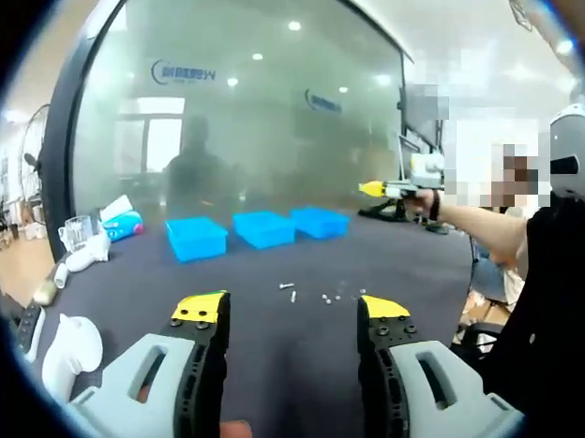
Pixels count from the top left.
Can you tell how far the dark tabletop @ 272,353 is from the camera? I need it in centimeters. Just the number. 17.4
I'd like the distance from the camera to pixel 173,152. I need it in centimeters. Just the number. 53.1
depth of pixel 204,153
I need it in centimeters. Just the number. 59.4
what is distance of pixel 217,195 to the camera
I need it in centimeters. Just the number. 65.9
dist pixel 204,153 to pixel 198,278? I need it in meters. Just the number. 0.453
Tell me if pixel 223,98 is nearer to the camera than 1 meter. yes
